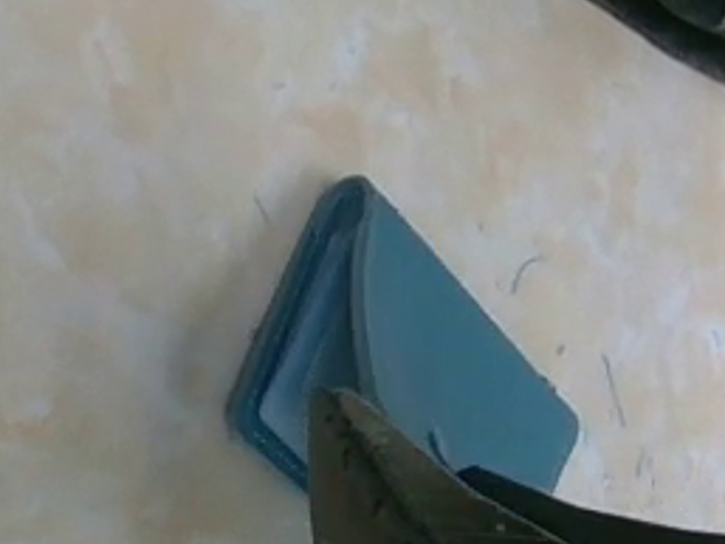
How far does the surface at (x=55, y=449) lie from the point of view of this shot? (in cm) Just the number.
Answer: 25.0
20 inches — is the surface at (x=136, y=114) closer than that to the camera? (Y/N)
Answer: Y
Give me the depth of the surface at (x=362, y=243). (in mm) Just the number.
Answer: 304
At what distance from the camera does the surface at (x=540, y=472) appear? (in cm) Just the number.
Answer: 34.3
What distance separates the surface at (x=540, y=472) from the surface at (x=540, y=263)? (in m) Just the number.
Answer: 0.067
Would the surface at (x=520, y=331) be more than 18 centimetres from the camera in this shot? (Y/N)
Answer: Y
